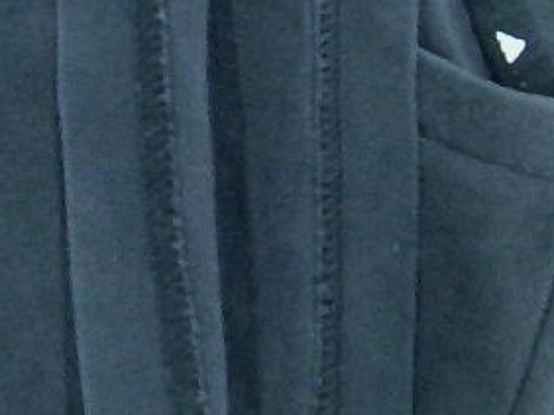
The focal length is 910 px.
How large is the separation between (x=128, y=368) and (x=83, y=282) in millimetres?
18

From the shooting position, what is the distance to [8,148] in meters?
0.169

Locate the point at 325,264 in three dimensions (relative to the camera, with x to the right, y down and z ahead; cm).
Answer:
(0.9, 1.1, 17.3)

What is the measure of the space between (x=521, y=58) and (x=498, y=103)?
0.060 ft

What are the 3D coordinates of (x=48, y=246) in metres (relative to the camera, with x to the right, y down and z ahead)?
(-0.043, 0.007, 0.169)

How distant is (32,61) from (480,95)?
84mm

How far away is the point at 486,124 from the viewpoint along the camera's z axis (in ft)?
0.569

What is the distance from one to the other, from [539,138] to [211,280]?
6.6 cm

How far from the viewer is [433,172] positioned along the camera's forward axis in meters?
0.176

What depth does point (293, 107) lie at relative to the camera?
0.174 metres

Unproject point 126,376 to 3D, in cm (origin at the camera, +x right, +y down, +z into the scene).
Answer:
(-2.8, 3.2, 16.8)

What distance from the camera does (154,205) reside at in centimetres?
17.0

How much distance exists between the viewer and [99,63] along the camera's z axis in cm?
17.0

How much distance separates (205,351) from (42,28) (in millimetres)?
69

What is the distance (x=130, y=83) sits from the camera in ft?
0.559

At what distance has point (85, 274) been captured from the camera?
6.63 inches

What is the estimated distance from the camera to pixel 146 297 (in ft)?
0.555

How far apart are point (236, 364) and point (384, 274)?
3.3cm
